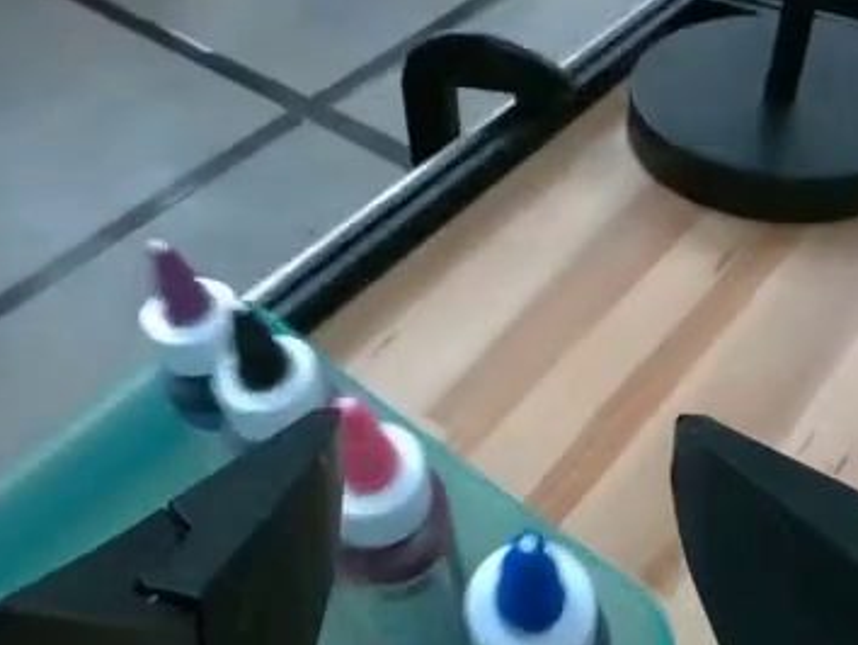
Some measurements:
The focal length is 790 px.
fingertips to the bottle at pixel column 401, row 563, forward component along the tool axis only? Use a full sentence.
Projected onto the approach axis, the distance from the fingertips to the bottle at pixel column 401, row 563 comes to 62 millimetres.
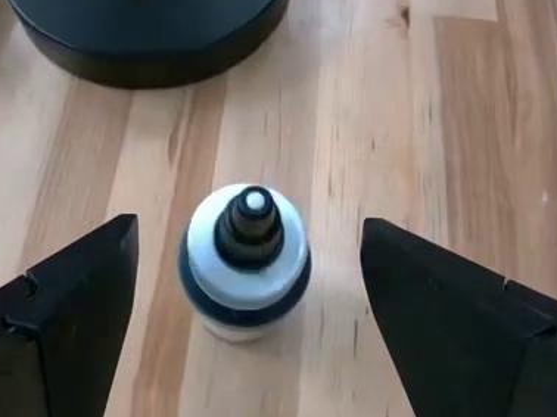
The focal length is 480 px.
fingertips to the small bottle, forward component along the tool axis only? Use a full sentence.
Projected onto the approach axis, the distance from the fingertips to the small bottle comes to 15 millimetres.
